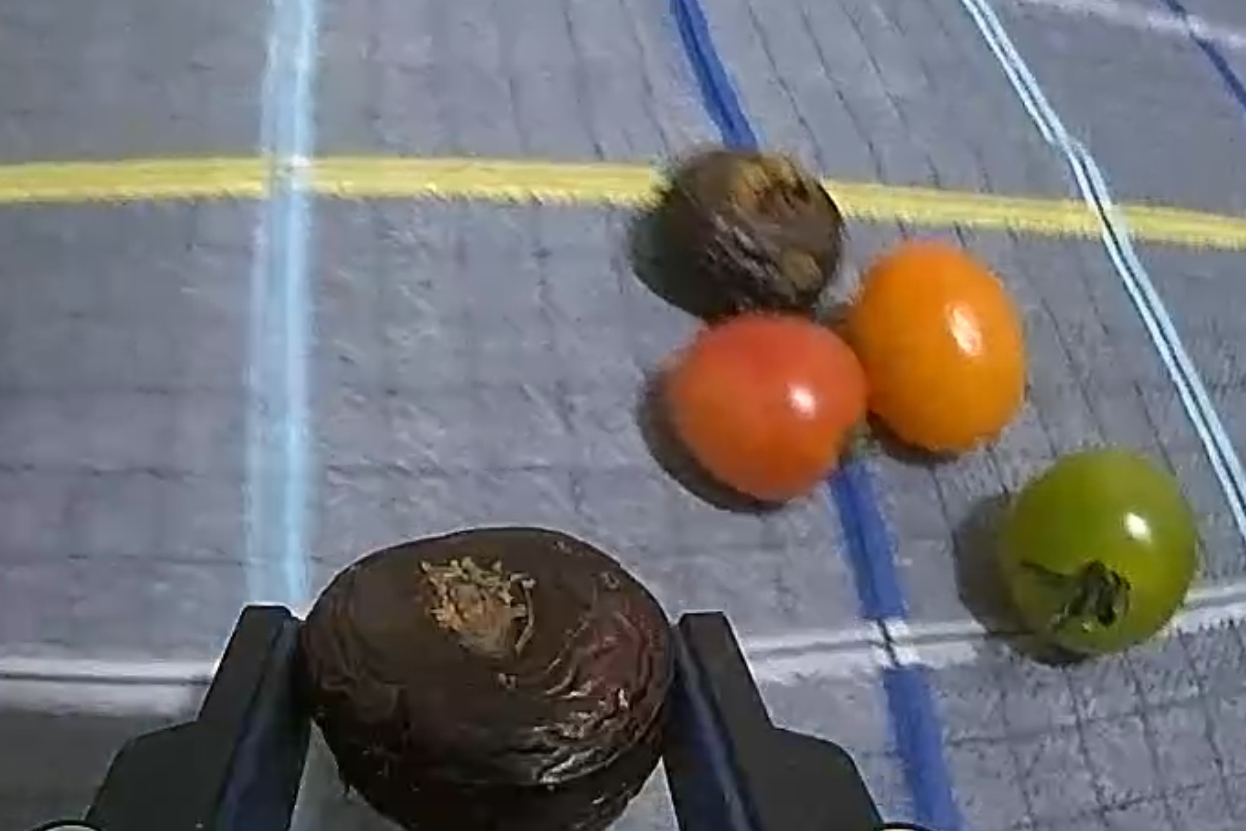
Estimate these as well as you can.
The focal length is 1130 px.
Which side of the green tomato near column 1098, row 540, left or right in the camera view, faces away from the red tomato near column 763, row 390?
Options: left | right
right

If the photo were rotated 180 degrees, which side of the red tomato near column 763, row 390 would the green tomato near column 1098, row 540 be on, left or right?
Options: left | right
left

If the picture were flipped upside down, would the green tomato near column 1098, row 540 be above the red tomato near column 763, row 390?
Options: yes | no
yes

